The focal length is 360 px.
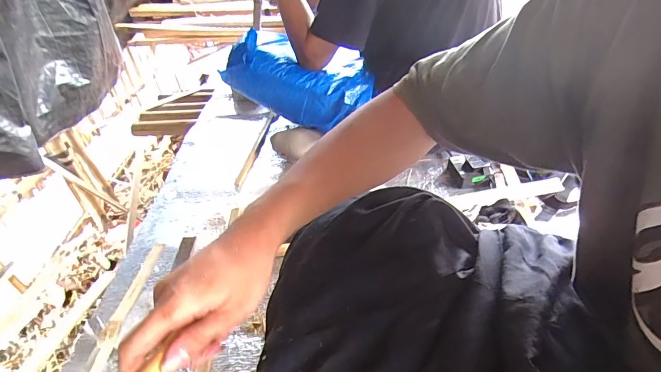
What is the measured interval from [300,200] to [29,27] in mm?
1117

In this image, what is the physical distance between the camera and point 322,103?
0.801 metres

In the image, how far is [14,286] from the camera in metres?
1.154

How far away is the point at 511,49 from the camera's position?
0.278 m

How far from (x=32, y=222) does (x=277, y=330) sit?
1.318 m

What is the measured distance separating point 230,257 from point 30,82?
1056mm

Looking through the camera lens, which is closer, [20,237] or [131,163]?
[20,237]

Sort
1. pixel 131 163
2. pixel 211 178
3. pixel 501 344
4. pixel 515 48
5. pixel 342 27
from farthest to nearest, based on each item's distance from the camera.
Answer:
pixel 131 163
pixel 211 178
pixel 342 27
pixel 501 344
pixel 515 48

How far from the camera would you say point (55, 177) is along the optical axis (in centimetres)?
127.3

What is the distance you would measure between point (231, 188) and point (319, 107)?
0.870 ft

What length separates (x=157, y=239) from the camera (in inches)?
27.67

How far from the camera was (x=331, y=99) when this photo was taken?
80.3 cm

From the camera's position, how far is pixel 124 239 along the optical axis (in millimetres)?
1346

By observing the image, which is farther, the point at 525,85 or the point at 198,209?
the point at 198,209

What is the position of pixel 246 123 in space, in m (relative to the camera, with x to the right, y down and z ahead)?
(-0.250, -0.188, 1.088)

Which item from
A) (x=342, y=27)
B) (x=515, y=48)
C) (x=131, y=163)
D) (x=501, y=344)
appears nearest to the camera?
(x=515, y=48)

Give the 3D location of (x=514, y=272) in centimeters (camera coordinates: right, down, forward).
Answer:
(17.9, 8.4, 35.5)

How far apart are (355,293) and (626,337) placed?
22.0 cm

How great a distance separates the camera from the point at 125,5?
155.3 centimetres

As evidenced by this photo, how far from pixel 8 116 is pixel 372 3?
0.898m

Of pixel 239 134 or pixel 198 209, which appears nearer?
pixel 198 209

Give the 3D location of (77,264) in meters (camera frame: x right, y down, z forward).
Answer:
(-0.878, 0.271, 1.262)

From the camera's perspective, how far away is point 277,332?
0.374 meters
